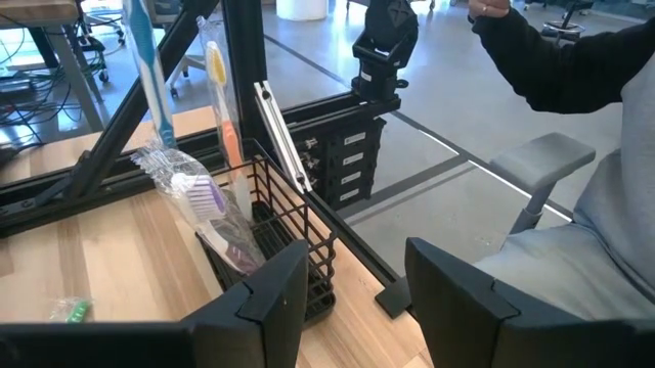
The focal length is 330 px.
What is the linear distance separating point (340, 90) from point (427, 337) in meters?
2.669

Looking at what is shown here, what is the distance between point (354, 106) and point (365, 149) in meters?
0.080

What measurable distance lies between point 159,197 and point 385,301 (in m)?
0.293

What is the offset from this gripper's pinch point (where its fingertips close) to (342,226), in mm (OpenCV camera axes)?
(4, 25, 265)

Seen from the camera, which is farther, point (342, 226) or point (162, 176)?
point (342, 226)

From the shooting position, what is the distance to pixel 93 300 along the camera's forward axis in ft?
0.968

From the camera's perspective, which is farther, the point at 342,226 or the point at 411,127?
the point at 411,127

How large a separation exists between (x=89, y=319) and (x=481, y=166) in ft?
6.671

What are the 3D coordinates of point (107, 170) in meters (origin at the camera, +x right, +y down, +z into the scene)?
(-0.251, -0.019, 0.372)

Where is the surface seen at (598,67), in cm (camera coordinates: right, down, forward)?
(43.9, -19.5, 53.6)

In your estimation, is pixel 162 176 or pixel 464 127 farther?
pixel 464 127

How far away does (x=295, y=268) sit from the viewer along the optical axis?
81mm

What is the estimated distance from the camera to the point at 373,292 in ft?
1.018

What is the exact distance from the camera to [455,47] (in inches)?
149.17

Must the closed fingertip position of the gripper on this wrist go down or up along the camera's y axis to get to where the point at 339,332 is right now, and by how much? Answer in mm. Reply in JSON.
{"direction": "down", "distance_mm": 104}

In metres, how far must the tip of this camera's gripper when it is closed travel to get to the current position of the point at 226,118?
0.207

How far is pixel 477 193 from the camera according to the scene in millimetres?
1768

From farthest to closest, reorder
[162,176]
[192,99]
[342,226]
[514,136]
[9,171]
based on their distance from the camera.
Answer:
[192,99] > [514,136] > [9,171] > [342,226] > [162,176]

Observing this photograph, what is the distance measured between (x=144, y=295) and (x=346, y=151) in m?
0.374

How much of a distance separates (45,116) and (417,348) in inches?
98.84

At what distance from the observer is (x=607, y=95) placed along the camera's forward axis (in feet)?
1.793

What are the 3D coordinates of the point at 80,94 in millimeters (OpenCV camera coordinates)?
(-1077, -400, 1414)

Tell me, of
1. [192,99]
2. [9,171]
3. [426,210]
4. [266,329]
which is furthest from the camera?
[192,99]

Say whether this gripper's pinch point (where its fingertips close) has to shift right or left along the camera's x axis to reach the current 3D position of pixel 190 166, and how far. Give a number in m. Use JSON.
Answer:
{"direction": "left", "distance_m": 0.065}

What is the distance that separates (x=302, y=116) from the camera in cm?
53.9

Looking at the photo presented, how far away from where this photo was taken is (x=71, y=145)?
0.488m

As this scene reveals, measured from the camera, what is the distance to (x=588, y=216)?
60.9 centimetres
